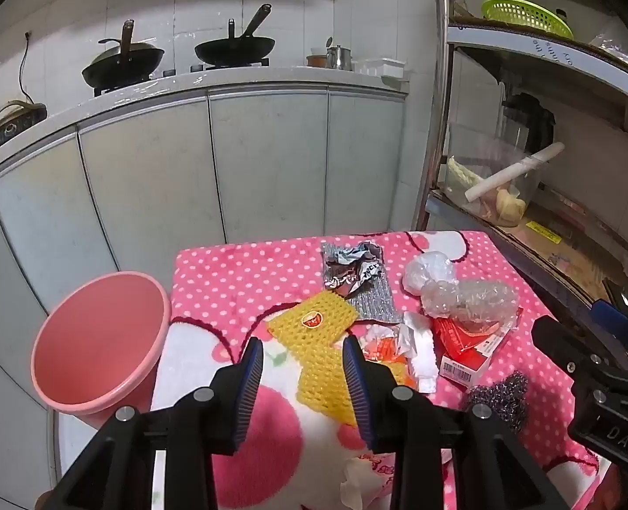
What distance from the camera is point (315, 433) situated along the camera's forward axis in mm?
179

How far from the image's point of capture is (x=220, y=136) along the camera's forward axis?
2.342ft

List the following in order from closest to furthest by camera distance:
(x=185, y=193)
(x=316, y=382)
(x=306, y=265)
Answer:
(x=316, y=382)
(x=306, y=265)
(x=185, y=193)

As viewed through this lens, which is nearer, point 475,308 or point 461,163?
point 475,308

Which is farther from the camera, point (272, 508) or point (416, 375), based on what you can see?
point (416, 375)

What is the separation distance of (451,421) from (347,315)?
192 millimetres

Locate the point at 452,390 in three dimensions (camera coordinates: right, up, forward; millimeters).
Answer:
(133, -125, 208)

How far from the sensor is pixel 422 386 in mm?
196

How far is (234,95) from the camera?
26.25 inches

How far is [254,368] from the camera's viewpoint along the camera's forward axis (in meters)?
0.099

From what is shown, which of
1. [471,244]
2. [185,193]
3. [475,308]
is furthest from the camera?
[185,193]

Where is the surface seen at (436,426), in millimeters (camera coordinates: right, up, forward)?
(35, -47, 58)

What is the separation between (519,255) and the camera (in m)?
0.385

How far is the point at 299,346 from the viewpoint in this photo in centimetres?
23.3

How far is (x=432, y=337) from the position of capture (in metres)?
0.247

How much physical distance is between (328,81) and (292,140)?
243mm

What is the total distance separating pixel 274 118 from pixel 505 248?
0.721 m

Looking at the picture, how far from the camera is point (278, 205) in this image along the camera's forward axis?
941 mm

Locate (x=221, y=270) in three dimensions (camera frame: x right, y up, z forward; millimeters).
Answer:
(-119, -19, 336)

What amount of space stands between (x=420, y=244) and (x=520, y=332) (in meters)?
0.203

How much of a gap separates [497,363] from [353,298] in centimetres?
18.5

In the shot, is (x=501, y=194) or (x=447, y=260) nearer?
(x=447, y=260)

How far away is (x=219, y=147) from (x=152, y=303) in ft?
1.871
